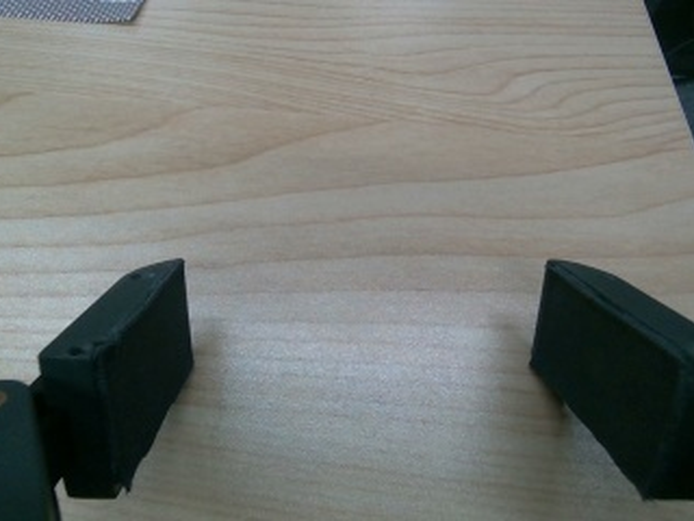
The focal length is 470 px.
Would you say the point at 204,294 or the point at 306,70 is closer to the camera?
the point at 204,294

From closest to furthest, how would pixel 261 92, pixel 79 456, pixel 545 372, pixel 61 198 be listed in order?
pixel 79 456, pixel 545 372, pixel 61 198, pixel 261 92

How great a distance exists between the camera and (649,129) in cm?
14.1

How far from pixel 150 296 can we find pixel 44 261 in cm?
5.9

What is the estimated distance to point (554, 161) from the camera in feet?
0.438

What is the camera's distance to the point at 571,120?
141 mm

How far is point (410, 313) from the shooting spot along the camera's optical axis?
110 mm

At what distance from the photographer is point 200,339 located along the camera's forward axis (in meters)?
0.105

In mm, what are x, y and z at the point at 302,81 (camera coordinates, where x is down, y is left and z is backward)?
(-55, 14, -145)

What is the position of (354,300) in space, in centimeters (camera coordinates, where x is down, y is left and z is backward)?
(0.9, -0.2, -11.1)

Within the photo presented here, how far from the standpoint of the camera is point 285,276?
4.45 inches

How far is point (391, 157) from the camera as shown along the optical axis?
0.434 feet

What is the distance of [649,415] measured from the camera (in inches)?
2.57

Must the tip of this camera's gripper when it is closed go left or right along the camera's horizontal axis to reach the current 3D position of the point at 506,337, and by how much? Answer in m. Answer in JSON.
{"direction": "right", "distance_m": 0.033}

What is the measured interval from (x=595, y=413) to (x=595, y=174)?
0.079m

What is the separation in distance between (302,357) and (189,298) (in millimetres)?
31

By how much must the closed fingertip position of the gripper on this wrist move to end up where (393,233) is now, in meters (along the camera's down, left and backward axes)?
(-0.013, -0.008, -0.008)

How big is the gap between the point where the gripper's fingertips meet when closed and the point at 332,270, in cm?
0.8

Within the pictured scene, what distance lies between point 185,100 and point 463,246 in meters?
0.092

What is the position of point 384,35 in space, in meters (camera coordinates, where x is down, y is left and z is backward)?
(-0.075, -0.012, -0.157)

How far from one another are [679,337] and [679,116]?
0.364 ft

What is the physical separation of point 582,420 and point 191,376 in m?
0.076

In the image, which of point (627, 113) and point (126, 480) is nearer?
point (126, 480)

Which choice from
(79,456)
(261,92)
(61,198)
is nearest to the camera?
(79,456)

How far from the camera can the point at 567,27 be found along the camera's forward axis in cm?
16.3

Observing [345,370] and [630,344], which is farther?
[345,370]

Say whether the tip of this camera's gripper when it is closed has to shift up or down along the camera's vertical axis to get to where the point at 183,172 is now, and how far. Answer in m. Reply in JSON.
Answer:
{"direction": "up", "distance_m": 0.030}
